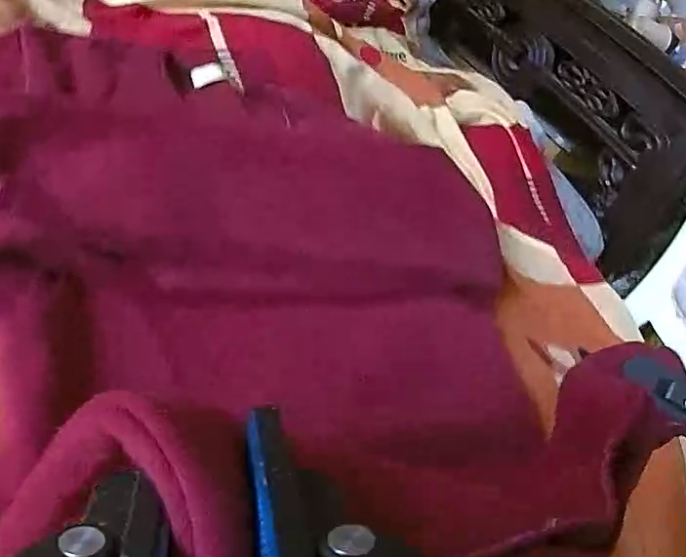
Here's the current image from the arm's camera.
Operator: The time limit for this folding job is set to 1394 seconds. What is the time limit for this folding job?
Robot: 1394 seconds
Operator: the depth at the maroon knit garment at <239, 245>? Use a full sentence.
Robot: From where the picture was taken, the maroon knit garment at <239, 245> is about 32.2 cm away.
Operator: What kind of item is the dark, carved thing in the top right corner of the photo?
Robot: Carved wooden furniture
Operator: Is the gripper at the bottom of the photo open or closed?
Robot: Open
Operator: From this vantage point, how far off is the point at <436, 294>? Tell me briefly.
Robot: The point at <436, 294> sits 40.2 cm from the camera.
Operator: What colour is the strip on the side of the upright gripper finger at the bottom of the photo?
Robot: The strip on the gripper finger is blue.
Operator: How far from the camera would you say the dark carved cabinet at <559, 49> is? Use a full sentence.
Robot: In camera coordinates, the dark carved cabinet at <559, 49> has a depth of 119.3 cm.
